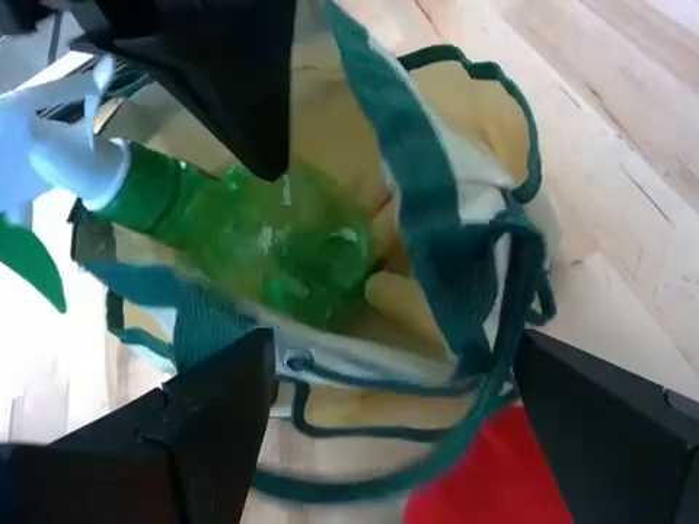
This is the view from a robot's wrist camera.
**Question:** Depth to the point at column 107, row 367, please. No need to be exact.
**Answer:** ~34 cm

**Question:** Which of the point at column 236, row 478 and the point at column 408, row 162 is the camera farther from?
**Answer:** the point at column 408, row 162

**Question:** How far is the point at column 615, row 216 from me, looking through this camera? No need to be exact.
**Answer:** ~25 cm

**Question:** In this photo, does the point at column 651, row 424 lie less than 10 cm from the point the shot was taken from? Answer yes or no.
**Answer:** yes

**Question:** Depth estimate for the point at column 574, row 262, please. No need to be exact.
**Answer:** ~24 cm

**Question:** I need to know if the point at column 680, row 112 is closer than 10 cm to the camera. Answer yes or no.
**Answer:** no

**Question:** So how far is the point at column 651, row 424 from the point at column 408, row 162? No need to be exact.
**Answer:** ~7 cm

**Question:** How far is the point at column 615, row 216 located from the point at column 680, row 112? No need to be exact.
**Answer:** ~8 cm

